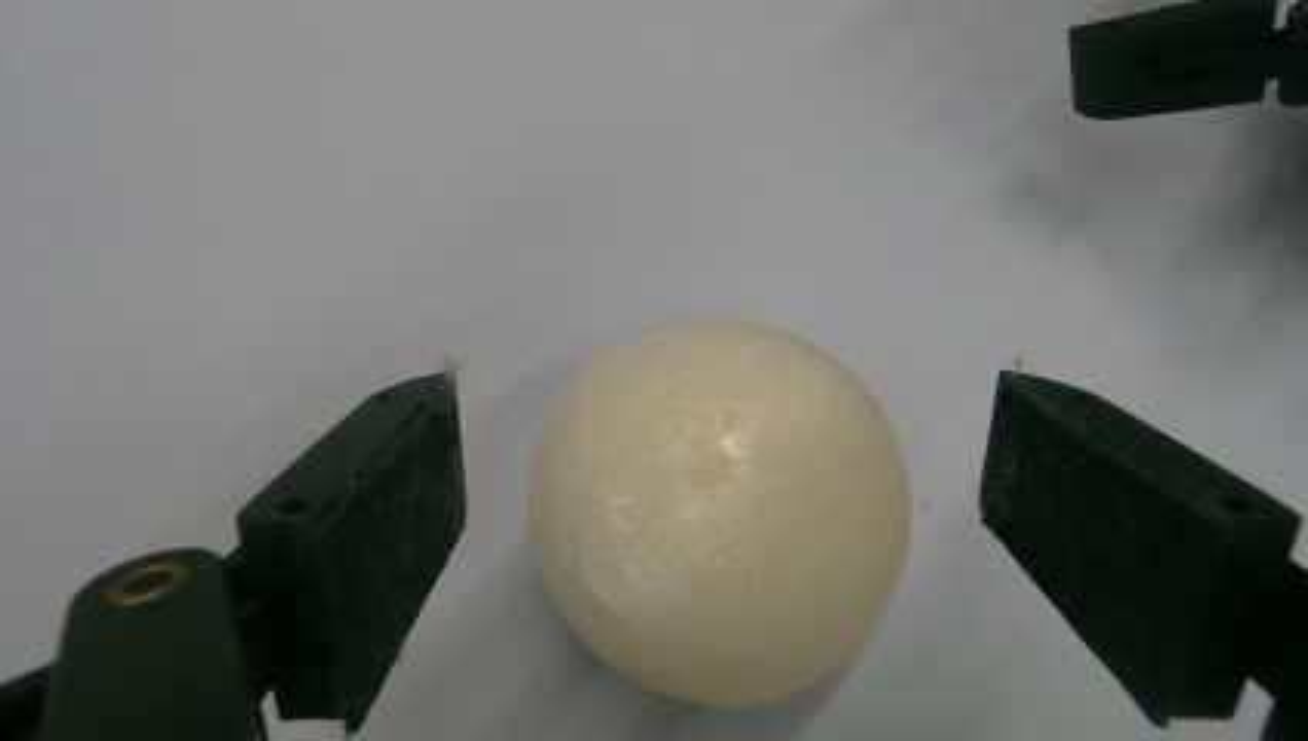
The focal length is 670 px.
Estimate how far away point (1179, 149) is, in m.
0.210
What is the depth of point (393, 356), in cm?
15.8
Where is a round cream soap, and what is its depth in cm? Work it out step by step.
Position in the image: (720, 477)
Opposite edges: (532, 514), (908, 514)
Apparent size = 908 - 532 = 376 px
Real size ≈ 6.3 cm
Distance from the camera = focal length × real size / apparent size = 670 × 6.3 / 376 = 11.2 cm
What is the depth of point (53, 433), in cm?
14.4
